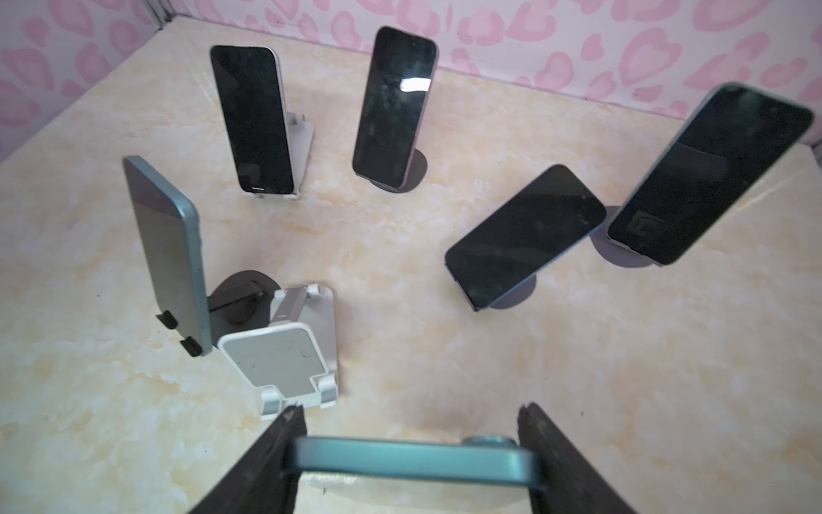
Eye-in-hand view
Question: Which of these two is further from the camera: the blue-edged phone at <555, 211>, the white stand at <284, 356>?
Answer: the blue-edged phone

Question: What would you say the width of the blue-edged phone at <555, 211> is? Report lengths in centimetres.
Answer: 6.9 cm

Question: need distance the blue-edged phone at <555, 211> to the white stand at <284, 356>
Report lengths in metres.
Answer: 0.267 m

